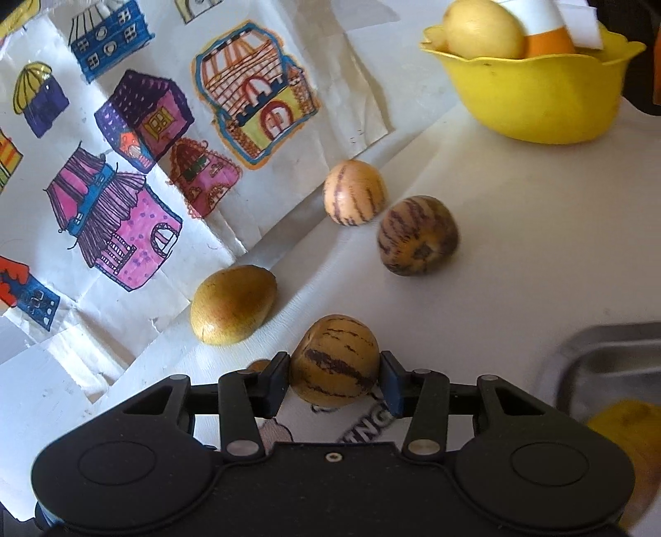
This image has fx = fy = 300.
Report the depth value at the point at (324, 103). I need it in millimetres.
roughly 221 millimetres
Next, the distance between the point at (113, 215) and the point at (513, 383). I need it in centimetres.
roughly 26.7 centimetres
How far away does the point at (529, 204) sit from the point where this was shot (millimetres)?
roughly 184 millimetres
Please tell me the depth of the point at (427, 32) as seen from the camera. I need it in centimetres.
roughly 22.6 centimetres
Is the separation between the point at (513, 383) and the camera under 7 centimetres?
no
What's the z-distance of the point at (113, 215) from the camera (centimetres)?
roughly 17.3 centimetres
